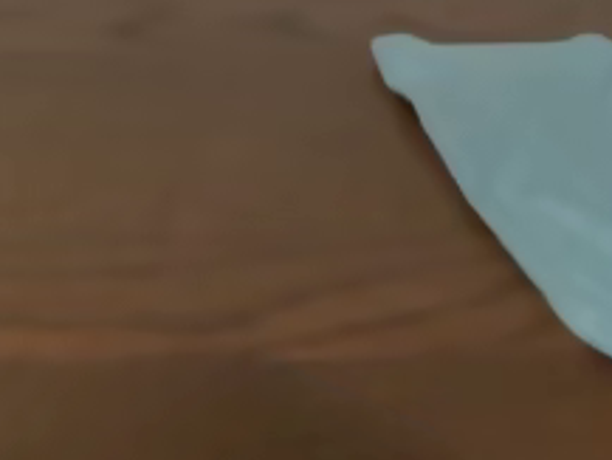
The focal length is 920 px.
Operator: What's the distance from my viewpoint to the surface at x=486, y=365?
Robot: ~0.339 m
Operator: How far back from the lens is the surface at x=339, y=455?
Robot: ~0.303 m
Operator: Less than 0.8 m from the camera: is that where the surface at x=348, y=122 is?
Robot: yes
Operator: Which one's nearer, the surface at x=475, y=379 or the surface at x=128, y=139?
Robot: the surface at x=475, y=379
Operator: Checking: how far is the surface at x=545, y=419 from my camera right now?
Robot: ~0.323 m
